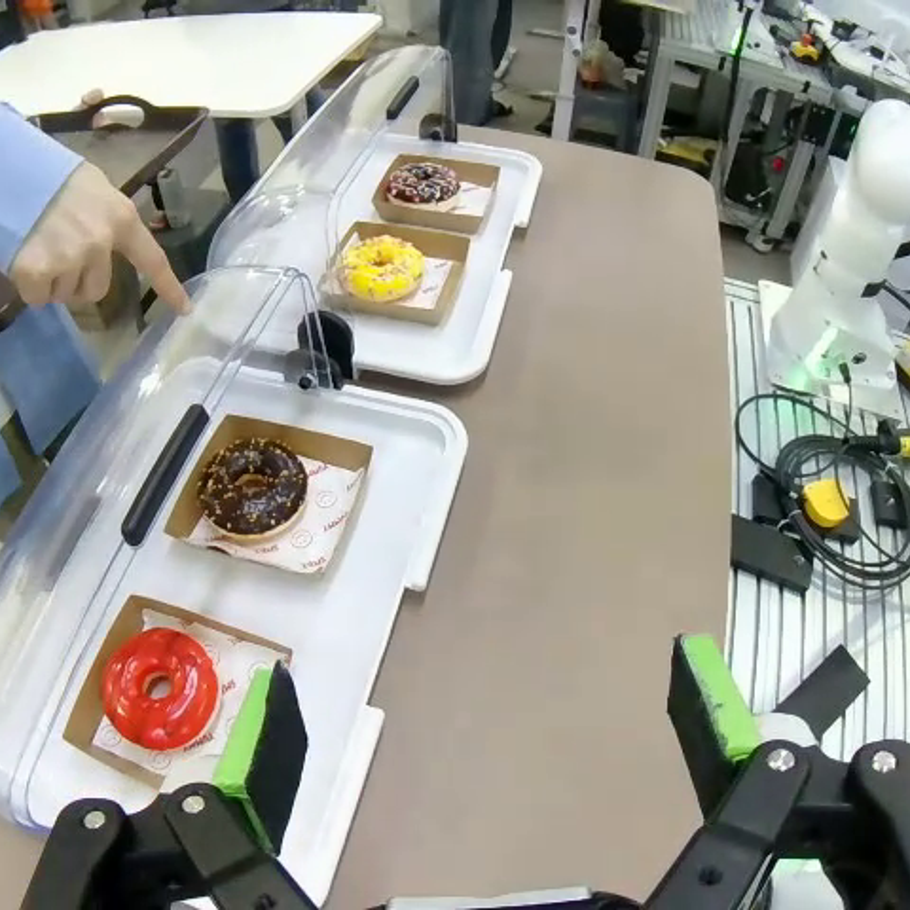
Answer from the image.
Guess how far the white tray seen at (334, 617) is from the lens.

0.52 m

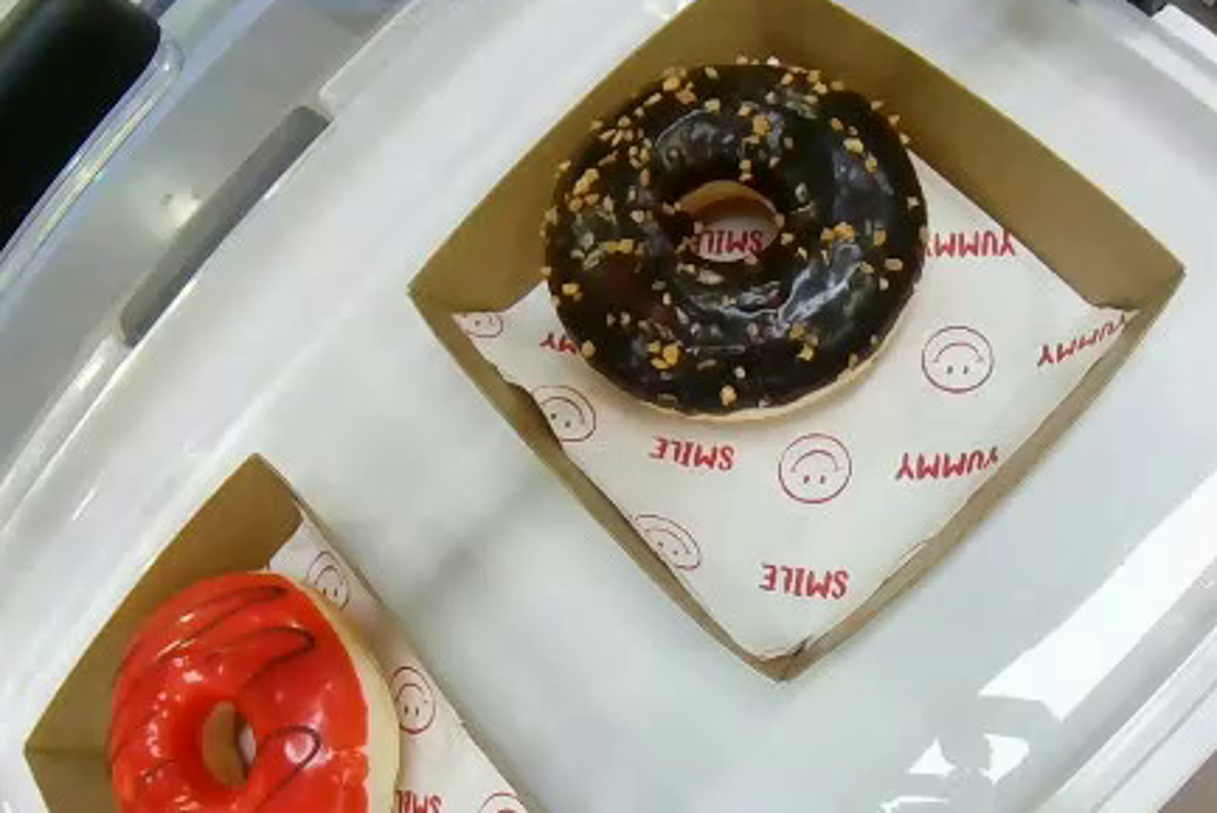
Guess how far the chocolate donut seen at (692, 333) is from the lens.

0.24 m

